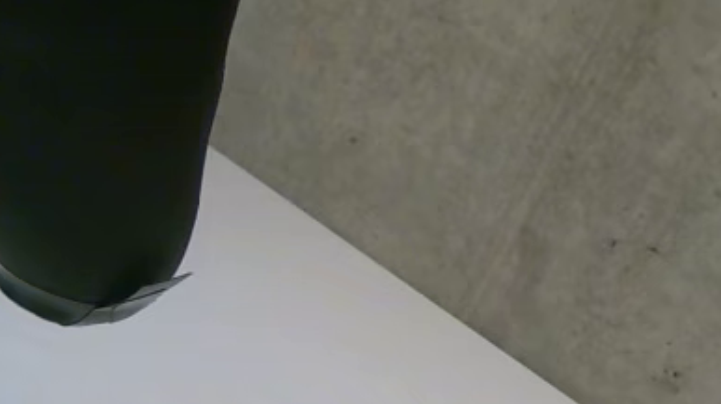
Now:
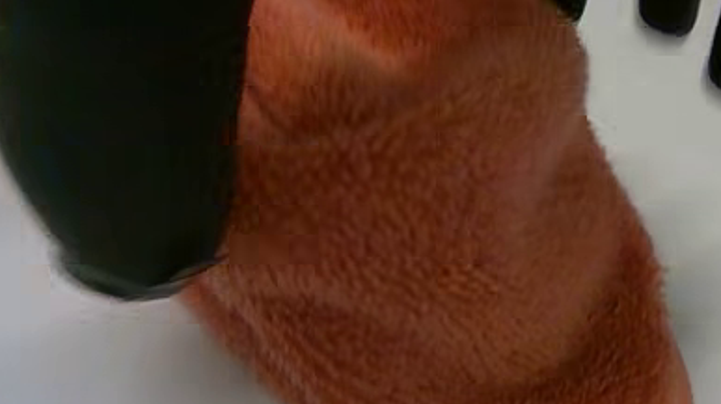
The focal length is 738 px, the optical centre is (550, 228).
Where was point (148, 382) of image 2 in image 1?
out of view
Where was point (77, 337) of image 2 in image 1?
out of view
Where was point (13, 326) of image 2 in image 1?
out of view
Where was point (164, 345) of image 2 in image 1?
out of view
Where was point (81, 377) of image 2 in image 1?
out of view
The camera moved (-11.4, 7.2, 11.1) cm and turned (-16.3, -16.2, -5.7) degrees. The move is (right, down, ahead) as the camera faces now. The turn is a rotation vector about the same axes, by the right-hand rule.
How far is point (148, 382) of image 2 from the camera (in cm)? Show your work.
Match in image 1: out of view, so can't triangulate
Depth by eye ≈ 12.7 cm
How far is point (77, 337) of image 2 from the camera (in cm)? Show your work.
Match in image 1: out of view, so can't triangulate
Depth by eye ≈ 12.7 cm
